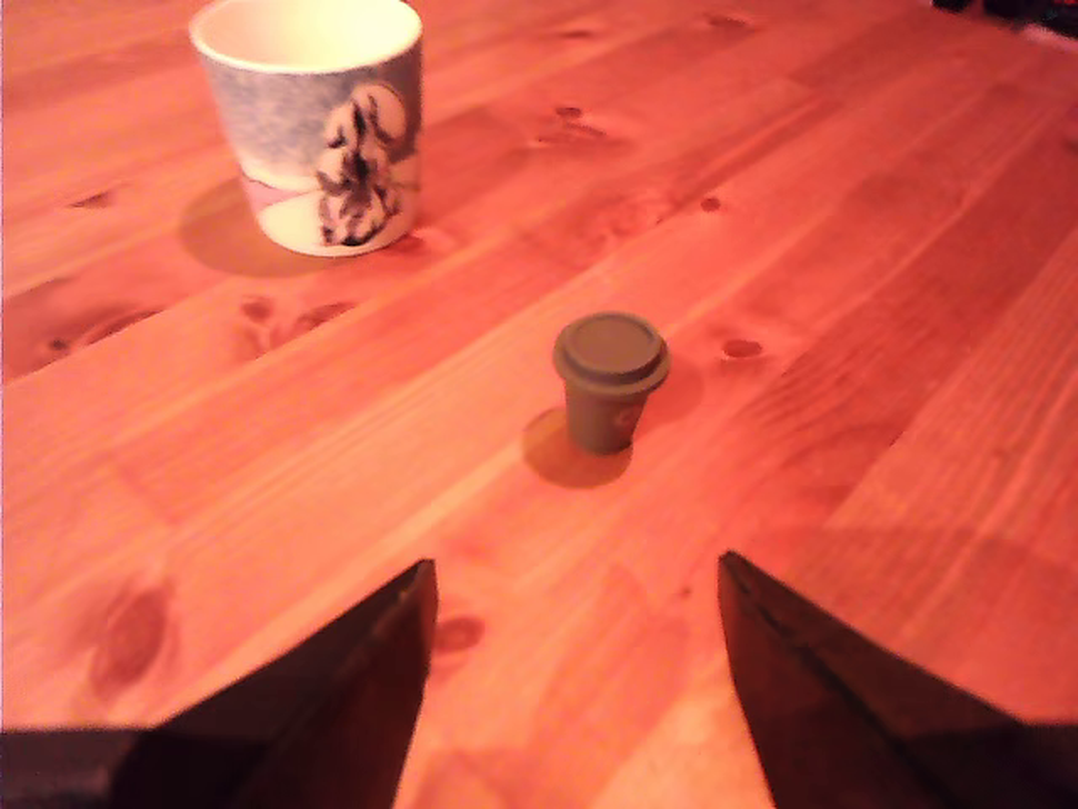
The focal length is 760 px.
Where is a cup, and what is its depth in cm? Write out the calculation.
Position in the image: (312, 76)
Edge pixels: (224, 128), (418, 128)
Size in the image = 418 − 224 = 194 px
Actual size ≈ 7.2 cm
Depth = focal length × actual size ÷ size in the image = 760 × 7.2 ÷ 194 = 28.2 cm
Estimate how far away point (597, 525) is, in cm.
23.7
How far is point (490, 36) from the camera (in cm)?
48.9
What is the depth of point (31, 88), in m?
0.408
